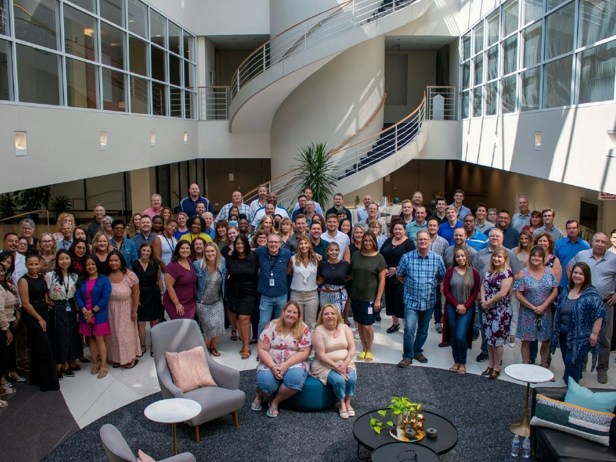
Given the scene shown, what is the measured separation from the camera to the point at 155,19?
13853mm

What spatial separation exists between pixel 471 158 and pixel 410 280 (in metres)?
7.83

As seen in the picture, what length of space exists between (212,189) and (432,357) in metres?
14.5

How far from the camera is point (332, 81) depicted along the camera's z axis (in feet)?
52.6

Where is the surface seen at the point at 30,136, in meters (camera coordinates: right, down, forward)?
(-3.71, -1.26, 8.35)

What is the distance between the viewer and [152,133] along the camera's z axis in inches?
521

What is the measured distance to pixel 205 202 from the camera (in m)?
11.5

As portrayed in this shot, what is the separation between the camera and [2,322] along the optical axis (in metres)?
6.58

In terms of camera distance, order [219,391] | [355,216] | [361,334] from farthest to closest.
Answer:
[355,216] > [361,334] > [219,391]

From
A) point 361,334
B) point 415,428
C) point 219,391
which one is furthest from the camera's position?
point 361,334

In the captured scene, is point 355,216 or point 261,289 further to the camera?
point 355,216

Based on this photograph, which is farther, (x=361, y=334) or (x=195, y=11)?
(x=195, y=11)

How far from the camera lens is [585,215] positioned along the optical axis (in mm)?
12621

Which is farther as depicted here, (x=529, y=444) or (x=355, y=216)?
(x=355, y=216)

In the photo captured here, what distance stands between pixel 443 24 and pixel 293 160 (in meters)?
5.21

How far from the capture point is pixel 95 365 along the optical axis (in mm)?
7556

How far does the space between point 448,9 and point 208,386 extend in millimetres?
12907

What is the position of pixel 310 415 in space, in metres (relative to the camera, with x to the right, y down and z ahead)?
(0.03, 1.92, 6.43)

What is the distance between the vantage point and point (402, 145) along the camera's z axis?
16043mm

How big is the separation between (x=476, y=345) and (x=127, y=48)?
8.57 metres

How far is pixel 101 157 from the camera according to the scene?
415 inches

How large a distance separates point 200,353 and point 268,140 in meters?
11.7

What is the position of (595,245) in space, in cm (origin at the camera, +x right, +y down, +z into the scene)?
(336, 17, 726)
